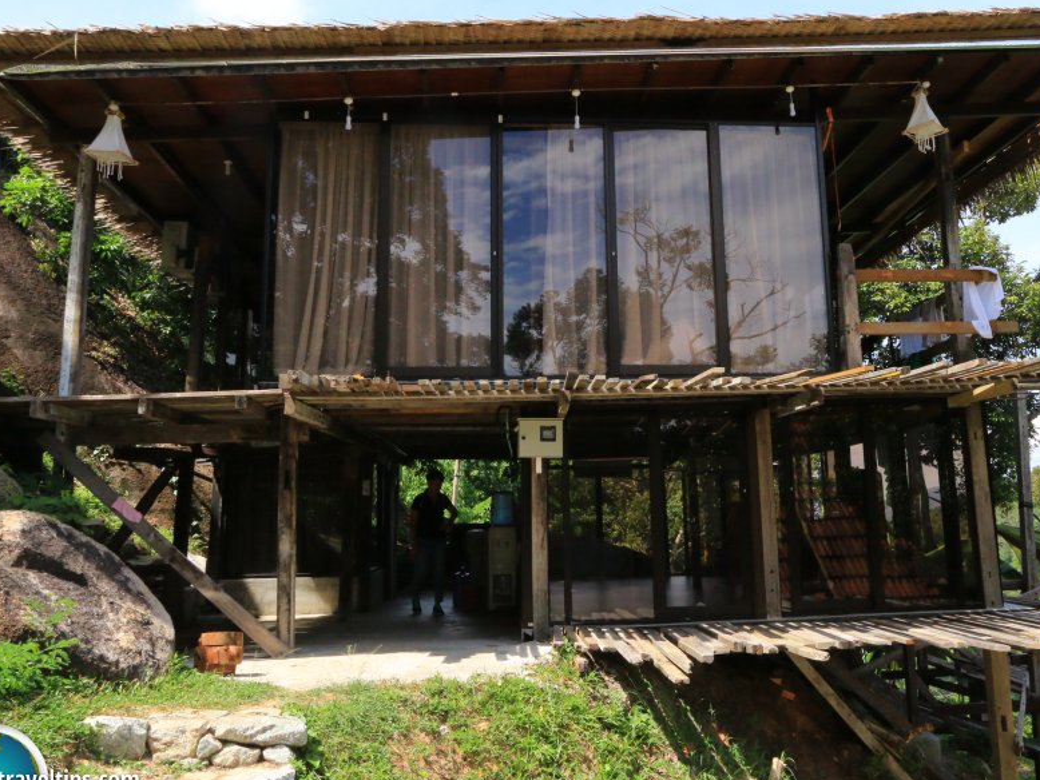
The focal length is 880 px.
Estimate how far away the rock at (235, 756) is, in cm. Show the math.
Edge pixels: (212, 757), (260, 757)
Actual span ≈ 29.2 cm
Apparent span = 260 - 212 = 48 px
Distance from the camera = focal length × actual span / apparent span = 880 × 29.2 / 48 = 535.3 cm
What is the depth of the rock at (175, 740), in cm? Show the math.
Edge pixels: (148, 732), (207, 732)
Actual span ≈ 36.0 cm
Apparent span = 207 - 148 = 59 px
Distance from the camera = focal length × actual span / apparent span = 880 × 36.0 / 59 = 536.9 cm
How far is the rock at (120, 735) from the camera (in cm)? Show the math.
Edge pixels: (83, 723), (148, 723)
Actual span ≈ 37.8 cm
Apparent span = 148 - 83 = 65 px
Distance from the camera = focal length × actual span / apparent span = 880 × 37.8 / 65 = 511.8 cm
